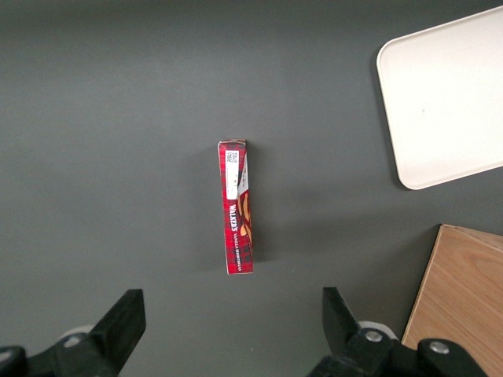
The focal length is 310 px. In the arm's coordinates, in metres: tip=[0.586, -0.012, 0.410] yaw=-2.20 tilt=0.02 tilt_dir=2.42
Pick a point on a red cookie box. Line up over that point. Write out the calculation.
Red cookie box: pixel (236, 206)
Where the gripper would land: (245, 187)
Offset right in the image: about -0.012 m
Offset up in the image: about -0.024 m
Image right, in the arm's axes = (cos(yaw), sin(yaw)) = (cos(-2.20), sin(-2.20)) = (-0.589, -0.808)
Image up, in the arm's axes = (-sin(yaw), cos(yaw)) = (0.808, -0.589)
Move = offset right * image right + offset up * image up = -0.012 * (-0.589, -0.808) + (-0.024) * (0.808, -0.589) = (-0.012, 0.024) m
Goal = tip + move = (0.586, -0.012) + (-0.012, 0.024) = (0.574, 0.012) m
Distance to move = sqrt((-0.012)^2 + 0.024^2) = 0.027 m
Lined up before moving (within 0.02 m)? 0.027 >= 0.02, so no
